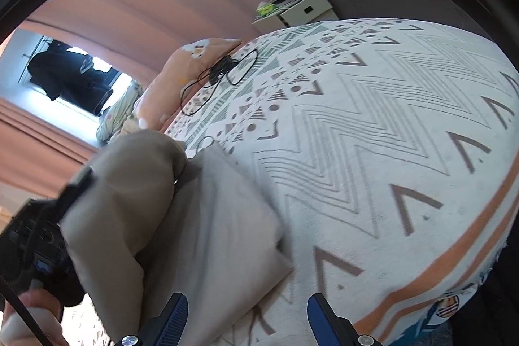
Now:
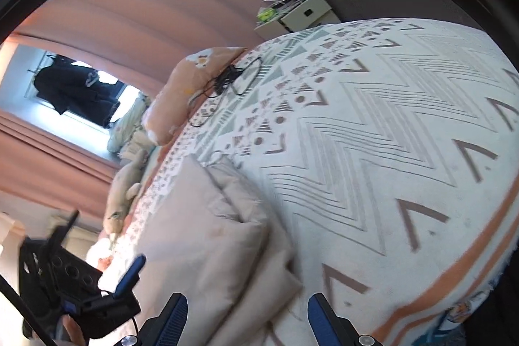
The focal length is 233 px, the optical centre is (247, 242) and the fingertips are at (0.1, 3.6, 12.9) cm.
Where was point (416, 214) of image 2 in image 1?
[410, 199]
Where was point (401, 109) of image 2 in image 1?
[397, 101]
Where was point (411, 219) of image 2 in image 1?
[405, 204]
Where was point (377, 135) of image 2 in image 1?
[372, 124]
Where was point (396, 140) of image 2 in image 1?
[391, 130]
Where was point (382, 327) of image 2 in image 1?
[375, 311]
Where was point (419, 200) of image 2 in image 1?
[413, 186]
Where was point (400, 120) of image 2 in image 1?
[395, 111]
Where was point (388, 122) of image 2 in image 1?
[384, 113]
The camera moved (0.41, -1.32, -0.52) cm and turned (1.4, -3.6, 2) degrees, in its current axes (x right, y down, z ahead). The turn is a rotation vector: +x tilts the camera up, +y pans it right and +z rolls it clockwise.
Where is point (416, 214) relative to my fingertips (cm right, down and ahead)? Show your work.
Same point in image 1: (410, 199)
Lens distortion: too large to triangulate
Depth by eye ≈ 14.5 cm
Right of the camera ≈ 13.1 cm
Down from the camera ≈ -2.2 cm
Offset = (right, down, depth) - fingertips = (13.1, -2.2, 14.5) - (0.1, 3.6, 12.9) = (13.0, -5.8, 1.6) cm
Between the fingers? no
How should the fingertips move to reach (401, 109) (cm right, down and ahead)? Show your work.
Same point in image 1: (397, 101)
Lens distortion: too large to triangulate
Depth by eye ≈ 18.0 cm
Right of the camera ≈ 16.7 cm
Down from the camera ≈ -14.4 cm
Offset = (right, down, depth) - fingertips = (16.7, -14.4, 18.0) - (0.1, 3.6, 12.9) = (16.6, -18.0, 5.1) cm
Between the fingers? no
